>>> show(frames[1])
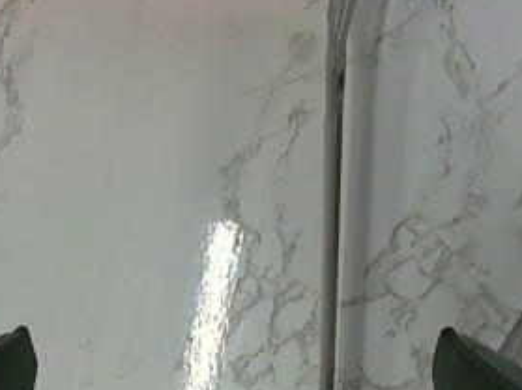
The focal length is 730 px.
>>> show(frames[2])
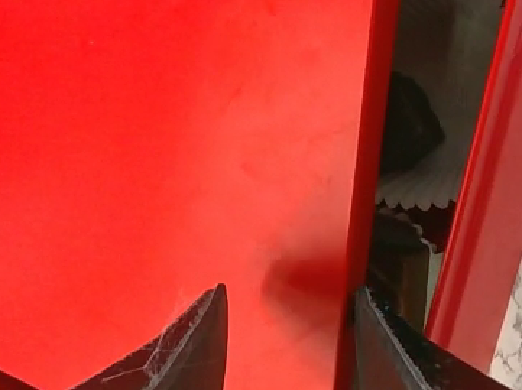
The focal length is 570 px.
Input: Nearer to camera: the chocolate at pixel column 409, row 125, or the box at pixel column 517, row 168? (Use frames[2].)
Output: Depth-wise, of the chocolate at pixel column 409, row 125 and the box at pixel column 517, row 168, the nearer is the box.
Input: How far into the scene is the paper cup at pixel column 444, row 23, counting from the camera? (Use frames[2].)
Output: The paper cup at pixel column 444, row 23 is at a depth of 18.0 cm.
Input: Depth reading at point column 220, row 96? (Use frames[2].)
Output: The camera is separated from point column 220, row 96 by 16.0 cm.
